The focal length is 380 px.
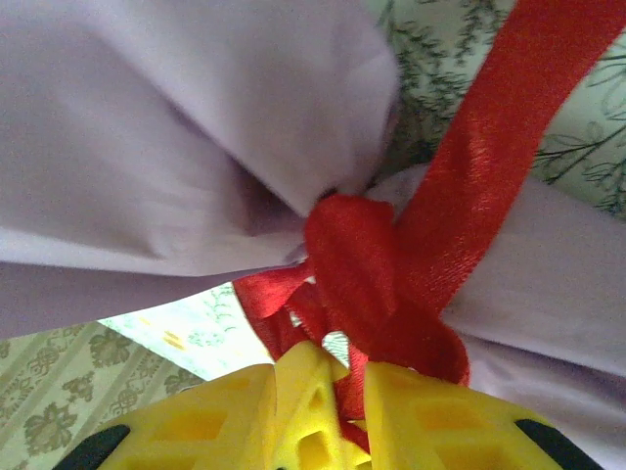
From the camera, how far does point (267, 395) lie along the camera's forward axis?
0.08 m

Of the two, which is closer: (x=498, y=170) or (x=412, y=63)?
(x=498, y=170)

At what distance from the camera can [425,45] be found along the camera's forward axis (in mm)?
90

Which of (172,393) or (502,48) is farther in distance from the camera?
(172,393)

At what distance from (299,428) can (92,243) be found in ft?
0.25

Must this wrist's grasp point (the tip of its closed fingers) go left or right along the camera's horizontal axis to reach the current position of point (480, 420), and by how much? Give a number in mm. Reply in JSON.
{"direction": "right", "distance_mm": 27}

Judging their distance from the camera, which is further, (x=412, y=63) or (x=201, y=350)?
(x=201, y=350)

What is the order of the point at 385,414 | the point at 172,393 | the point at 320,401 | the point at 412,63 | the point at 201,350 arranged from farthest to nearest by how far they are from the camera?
the point at 172,393 > the point at 201,350 > the point at 320,401 > the point at 412,63 > the point at 385,414

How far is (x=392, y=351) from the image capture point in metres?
0.08

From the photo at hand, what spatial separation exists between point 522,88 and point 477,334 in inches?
2.05

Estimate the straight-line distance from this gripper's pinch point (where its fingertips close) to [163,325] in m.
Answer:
0.38

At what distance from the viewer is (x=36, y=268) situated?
0.07 m

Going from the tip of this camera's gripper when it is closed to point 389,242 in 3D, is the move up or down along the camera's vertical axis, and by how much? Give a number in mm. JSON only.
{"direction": "up", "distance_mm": 34}

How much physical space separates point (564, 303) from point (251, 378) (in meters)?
0.07

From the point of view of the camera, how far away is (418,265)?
0.261 ft

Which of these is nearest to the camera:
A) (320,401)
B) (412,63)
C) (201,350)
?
(412,63)

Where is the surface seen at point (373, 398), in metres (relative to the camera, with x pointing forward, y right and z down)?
(0.079, 0.012, 0.034)

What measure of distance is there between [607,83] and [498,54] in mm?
31

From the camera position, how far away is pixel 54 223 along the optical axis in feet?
0.21

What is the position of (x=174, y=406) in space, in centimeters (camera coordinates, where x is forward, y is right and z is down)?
(7.0, -2.6, 3.2)

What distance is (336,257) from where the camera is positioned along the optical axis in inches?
3.28

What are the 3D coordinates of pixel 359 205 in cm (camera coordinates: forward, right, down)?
(8.2, 0.9, -0.6)

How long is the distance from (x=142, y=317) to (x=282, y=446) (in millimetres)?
394

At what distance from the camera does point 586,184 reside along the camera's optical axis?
0.331ft

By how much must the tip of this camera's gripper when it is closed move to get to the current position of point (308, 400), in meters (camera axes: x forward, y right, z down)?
(0.019, -0.003, 0.013)

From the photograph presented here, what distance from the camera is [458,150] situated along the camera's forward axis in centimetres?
7.5

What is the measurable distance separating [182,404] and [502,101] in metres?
0.08
